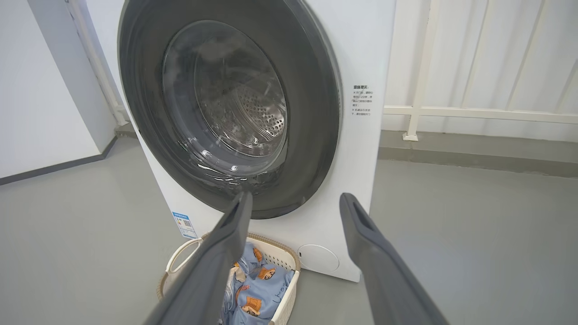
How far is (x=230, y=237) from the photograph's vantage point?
0.074 metres

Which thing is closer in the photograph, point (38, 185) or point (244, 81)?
point (244, 81)

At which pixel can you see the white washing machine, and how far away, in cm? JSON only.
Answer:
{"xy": [356, 149], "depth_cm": 37.4}

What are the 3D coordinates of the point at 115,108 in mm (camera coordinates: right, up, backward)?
(-1189, 382, -1512)

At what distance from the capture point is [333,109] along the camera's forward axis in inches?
11.96

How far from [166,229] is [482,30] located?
1398mm

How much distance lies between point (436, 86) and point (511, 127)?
430mm

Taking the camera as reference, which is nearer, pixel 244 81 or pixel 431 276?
pixel 244 81

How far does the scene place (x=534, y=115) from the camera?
2.870ft

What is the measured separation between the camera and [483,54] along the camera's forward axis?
85.4 centimetres

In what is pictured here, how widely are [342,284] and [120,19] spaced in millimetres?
739

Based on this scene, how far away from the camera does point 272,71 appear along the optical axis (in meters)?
0.385

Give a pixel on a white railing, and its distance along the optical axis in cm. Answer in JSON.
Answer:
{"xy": [473, 110], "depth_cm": 94.0}

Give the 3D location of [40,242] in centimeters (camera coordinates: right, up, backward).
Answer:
(-89.8, -28.8, -76.7)

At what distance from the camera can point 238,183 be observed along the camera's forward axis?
1.608ft

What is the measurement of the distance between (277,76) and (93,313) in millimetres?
720

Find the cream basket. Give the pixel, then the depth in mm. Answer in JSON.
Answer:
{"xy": [286, 288], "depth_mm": 436}

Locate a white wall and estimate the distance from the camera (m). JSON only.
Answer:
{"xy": [41, 90], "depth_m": 1.116}

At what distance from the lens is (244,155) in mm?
522

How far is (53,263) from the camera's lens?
0.679 meters

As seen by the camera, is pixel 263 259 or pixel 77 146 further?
pixel 77 146
